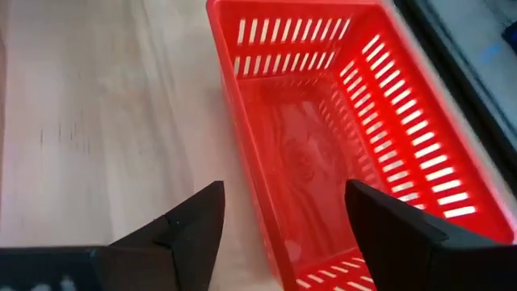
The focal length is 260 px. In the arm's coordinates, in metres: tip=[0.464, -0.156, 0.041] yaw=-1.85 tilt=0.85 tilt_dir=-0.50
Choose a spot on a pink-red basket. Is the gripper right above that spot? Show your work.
Pink-red basket: at (339, 121)
Where the gripper would land: (263, 214)
Offset right in the image ≈ 0.054 m
Offset up in the image ≈ 0.068 m
Image right, in the arm's axes = (cos(yaw), sin(yaw)) = (cos(-1.85), sin(-1.85)) = (-0.276, -0.961)
Image up, in the arm's axes = (-sin(yaw), cos(yaw)) = (0.961, -0.276)
Move = offset right * image right + offset up * image up = 0.054 * (-0.276, -0.961) + 0.068 * (0.961, -0.276) = (0.050, -0.071) m
Target = tip + move = (0.464, -0.156) + (0.050, -0.071) = (0.514, -0.227) m
Distance to move = sqrt(0.050^2 + (-0.071)^2) = 0.087 m
Lined up (within 0.02 m)? 0.087 >= 0.02, so no
